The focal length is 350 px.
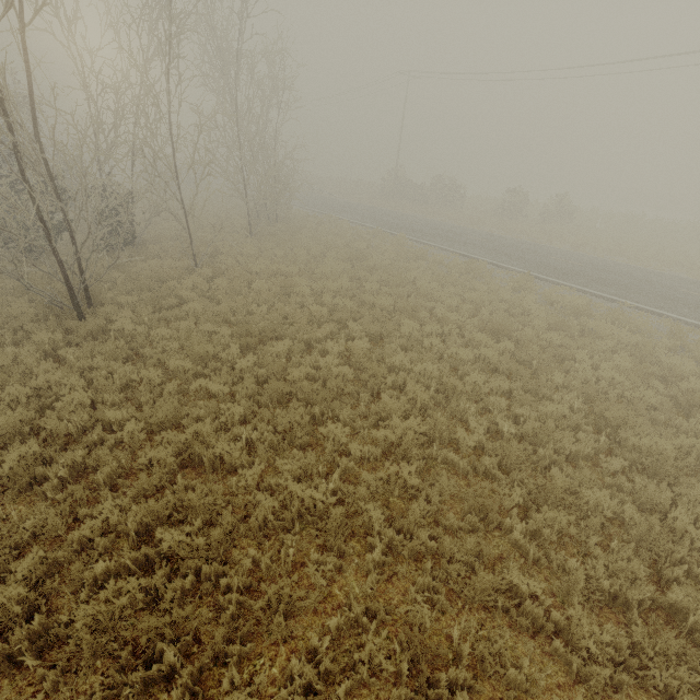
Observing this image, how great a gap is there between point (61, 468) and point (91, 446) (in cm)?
62

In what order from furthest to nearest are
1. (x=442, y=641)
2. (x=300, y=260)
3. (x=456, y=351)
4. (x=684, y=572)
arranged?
(x=300, y=260) > (x=456, y=351) > (x=684, y=572) > (x=442, y=641)

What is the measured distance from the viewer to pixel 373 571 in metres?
4.43

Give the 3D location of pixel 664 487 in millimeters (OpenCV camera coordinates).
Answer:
(5155, 2250, 5738)

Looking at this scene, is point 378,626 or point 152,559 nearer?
point 378,626

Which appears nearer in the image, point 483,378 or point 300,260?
point 483,378

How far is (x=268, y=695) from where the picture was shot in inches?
141

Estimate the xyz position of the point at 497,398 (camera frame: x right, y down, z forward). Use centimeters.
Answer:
(321, 106, 764)

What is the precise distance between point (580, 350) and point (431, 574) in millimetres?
8097

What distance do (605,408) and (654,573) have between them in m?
3.24

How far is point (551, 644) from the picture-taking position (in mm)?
4082

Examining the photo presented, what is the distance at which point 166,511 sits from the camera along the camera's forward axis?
488 centimetres

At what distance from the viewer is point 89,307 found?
10.7m

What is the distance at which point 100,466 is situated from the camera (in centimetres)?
566

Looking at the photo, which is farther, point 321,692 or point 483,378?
point 483,378

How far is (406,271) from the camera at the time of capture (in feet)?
52.5

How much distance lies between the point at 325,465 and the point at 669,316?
14.1 m

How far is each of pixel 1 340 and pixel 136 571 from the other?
26.8 feet

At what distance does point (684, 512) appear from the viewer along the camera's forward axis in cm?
534

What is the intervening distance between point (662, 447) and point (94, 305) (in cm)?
1515

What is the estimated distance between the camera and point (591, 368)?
9.13 meters

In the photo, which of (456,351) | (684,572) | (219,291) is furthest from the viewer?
(219,291)

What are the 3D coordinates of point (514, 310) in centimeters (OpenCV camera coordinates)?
(579, -140, 1230)
